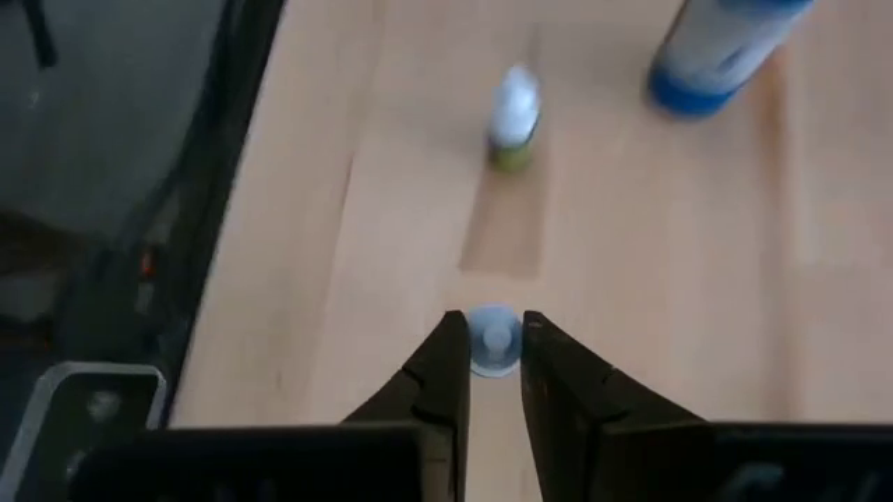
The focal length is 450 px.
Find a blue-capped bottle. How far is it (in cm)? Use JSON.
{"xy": [727, 32], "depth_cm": 14.3}
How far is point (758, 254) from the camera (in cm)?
17.1
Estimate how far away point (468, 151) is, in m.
0.19
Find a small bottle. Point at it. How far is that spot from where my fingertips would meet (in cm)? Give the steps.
Where the fingertips would meet: pixel (498, 330), depth: about 10.9 cm
Small bottle: pixel (512, 120), depth: about 15.4 cm
Ahead = object depth - fingertip depth = 15.4 - 10.9 = 4.5 cm
Right of the fingertips: about 0.9 cm
Down from the fingertips: about -6.3 cm
Distance = sqrt(ahead^2 + right^2 + down^2) = sqrt(4.5^2 + 0.9^2 + (-6.3)^2) = 7.8 cm
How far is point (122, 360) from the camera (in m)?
0.15
